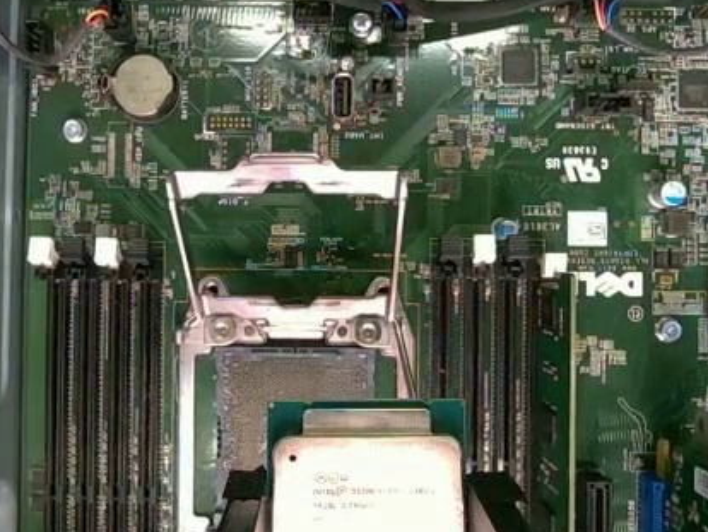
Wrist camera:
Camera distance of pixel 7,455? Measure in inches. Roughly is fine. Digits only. 9
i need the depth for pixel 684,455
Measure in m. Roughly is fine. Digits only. 0.20
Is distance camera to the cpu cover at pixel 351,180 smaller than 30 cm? yes
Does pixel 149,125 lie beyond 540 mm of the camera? no
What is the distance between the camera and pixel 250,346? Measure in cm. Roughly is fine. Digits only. 22
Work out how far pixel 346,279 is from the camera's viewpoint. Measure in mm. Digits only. 222
